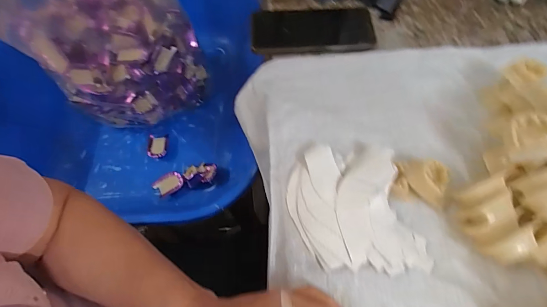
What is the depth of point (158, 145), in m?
0.655
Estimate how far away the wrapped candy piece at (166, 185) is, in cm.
61.9
